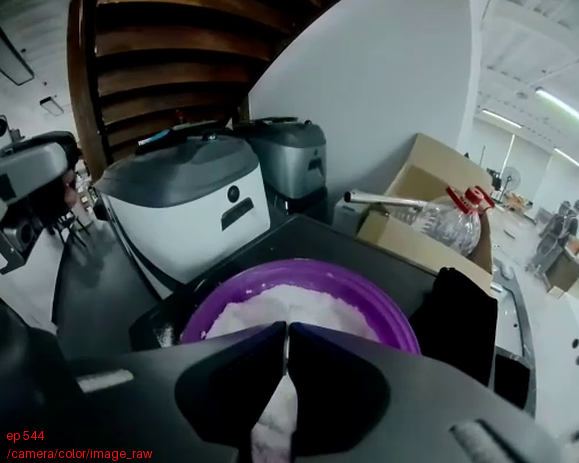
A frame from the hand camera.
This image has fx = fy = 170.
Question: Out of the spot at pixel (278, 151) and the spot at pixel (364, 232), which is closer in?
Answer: The spot at pixel (364, 232) is nearer.

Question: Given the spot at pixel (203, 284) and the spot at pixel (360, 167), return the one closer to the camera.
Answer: It looks like the spot at pixel (203, 284) is nearer.

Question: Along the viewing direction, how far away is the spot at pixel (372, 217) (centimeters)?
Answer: Close to 58.7 centimeters.

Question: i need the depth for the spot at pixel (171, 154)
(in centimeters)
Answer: About 38.4 centimeters from the camera.

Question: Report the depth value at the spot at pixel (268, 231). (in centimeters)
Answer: 47.0 centimeters, roughly.

